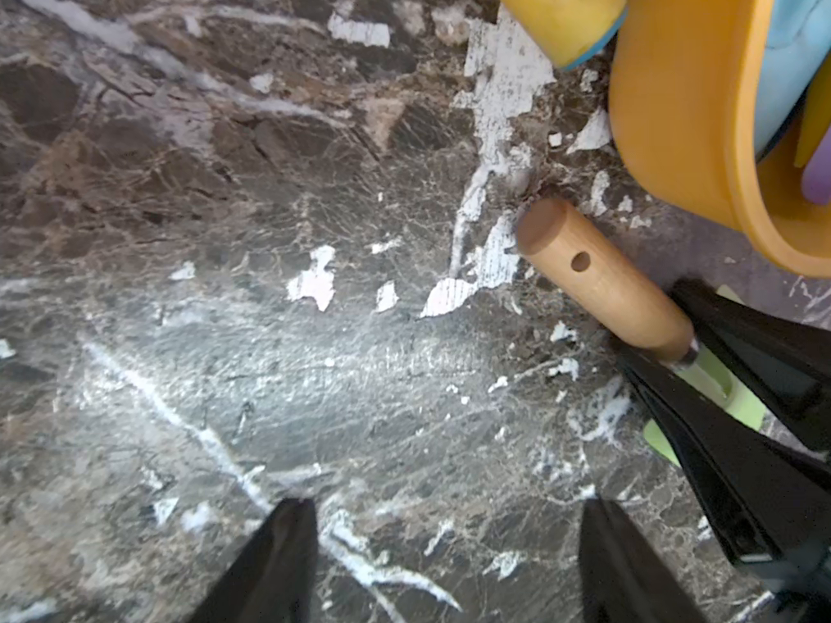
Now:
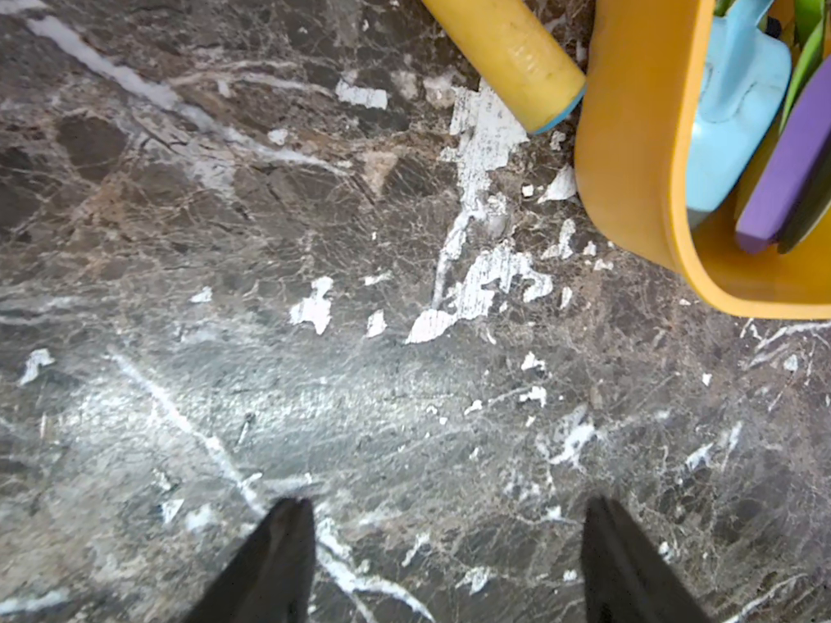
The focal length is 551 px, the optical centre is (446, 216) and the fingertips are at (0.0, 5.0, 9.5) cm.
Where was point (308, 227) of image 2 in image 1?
[303, 189]
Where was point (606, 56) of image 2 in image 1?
out of view
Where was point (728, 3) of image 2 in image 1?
out of view
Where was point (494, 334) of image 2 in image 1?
[520, 303]
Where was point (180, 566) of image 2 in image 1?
[180, 569]
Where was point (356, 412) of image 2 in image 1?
[368, 395]
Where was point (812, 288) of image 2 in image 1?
out of view
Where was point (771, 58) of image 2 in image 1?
out of view
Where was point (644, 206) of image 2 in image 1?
[700, 149]
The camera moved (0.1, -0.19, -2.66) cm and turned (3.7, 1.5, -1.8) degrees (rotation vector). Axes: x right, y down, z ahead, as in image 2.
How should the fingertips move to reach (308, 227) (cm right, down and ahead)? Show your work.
Match in image 1: (303, 189)
Lens distortion: small
Without the rotation = (303, 189) rotated by (-3.7, -1.5, 1.8) degrees = (288, 220)
Shift in x = 288 − 308 = -20 px
Pixels from centre = 288 − 446 = -158 px
Depth = (focal length × move right − pixels from centre × move ahead) / shift = (551 × 0.1 − (-158) × (-2.66)) / (-20) = (55.1 − 420.28) / (-20) = -365.18 / (-20) = 18.3 cm
Right of the camera = (x − centre x) × depth / focal length = (308 − 446) × 18.3 / 551 = -4.6 cm
Down from the camera = (y − centre y) × depth / focal length = (227 − 216) × 18.3 / 551 = 0.4 cm
Offset = (right, down, depth) − fingertips = (-4.6, 0.4, 18.3) − (0.0, 5.0, 9.5) = (-4.6, -4.6, 8.8) cm
Between the fingers? no
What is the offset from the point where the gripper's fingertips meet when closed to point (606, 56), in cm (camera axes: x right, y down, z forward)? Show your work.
Match in image 1: out of view, so can't triangulate
Depth by eye ≈ 20.3 cm
Right of the camera ≈ 5.9 cm
Down from the camera ≈ -5.5 cm
Offset = (right, down, depth) − fingertips = (5.9, -5.5, 20.3) − (0.0, 5.0, 9.5) = (5.9, -10.5, 10.8) cm
Between the fingers? no
